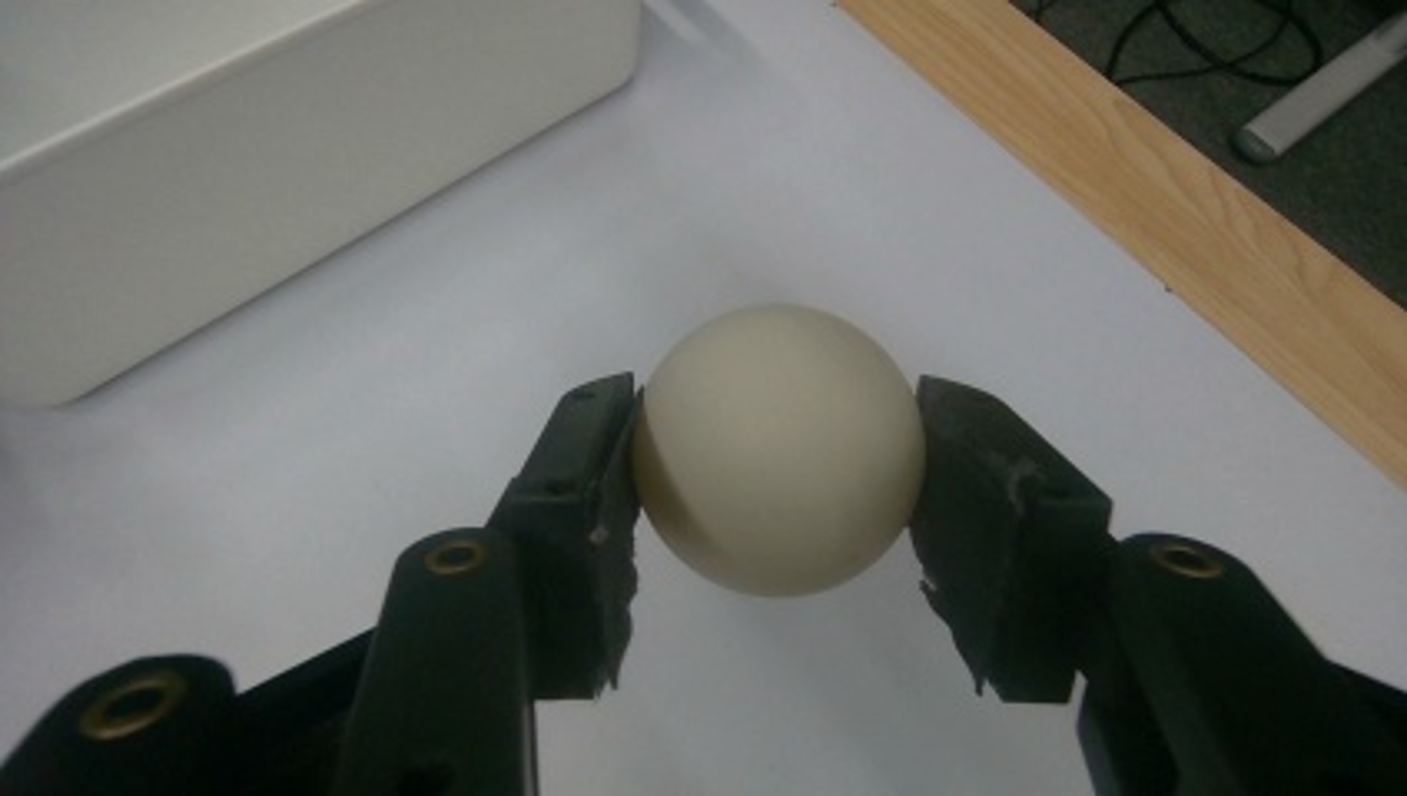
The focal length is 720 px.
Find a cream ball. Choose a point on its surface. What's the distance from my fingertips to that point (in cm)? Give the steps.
Where the fingertips would meet: pixel (758, 452), depth ≈ 11.2 cm
Cream ball: pixel (781, 449), depth ≈ 8.9 cm
Ahead = object depth − fingertip depth = 8.9 − 11.2 = -2.3 cm
Right of the fingertips ≈ 0.1 cm
Down from the fingertips ≈ -0.2 cm
Total distance = √(ahead² + right² + down²) = √((-2.3)² + 0.1² + (-0.2)²) = 2.3 cm
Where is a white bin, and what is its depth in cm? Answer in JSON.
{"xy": [250, 150], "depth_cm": 21.3}
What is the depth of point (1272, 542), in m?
0.254
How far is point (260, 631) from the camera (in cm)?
22.6
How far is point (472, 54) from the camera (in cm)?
24.1
